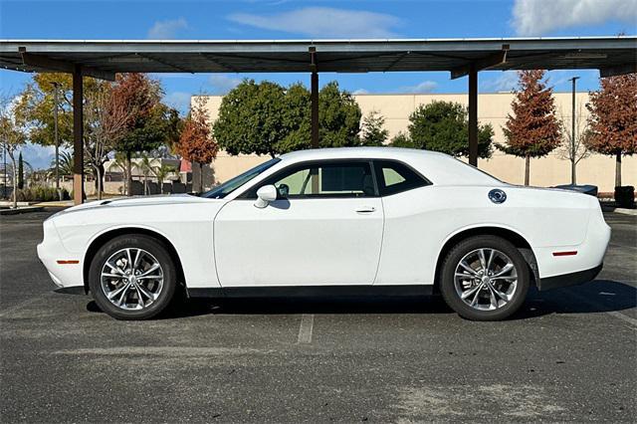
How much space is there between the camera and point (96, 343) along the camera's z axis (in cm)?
524

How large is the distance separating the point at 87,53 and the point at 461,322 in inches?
623

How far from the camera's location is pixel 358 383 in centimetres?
425

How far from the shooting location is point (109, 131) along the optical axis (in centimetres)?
3462

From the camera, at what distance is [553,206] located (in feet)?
19.4

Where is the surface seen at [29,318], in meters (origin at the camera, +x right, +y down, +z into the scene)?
(-2.78, 1.03, 6.19)

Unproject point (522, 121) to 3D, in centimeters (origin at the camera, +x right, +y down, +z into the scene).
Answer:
(1203, -532, 3809)

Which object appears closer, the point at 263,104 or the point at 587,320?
the point at 587,320

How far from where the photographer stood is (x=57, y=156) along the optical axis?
122 ft

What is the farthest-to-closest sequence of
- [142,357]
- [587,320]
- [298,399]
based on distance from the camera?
[587,320] → [142,357] → [298,399]

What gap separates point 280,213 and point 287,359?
58.1 inches

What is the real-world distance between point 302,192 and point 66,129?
1487 inches

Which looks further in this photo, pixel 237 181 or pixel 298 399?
pixel 237 181

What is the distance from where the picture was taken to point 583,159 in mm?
49531

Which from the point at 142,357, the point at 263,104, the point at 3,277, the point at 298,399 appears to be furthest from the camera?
the point at 263,104

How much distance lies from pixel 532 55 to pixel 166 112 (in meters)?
29.9

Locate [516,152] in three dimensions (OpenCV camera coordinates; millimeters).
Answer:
(12394, -3715, 40438)

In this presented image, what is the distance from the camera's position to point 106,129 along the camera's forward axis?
114ft

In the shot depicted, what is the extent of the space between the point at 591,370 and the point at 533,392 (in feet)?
2.33

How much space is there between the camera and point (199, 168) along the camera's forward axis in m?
52.8

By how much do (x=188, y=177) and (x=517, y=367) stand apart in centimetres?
6382

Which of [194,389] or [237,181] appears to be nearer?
[194,389]

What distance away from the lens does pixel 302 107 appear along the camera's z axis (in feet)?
143
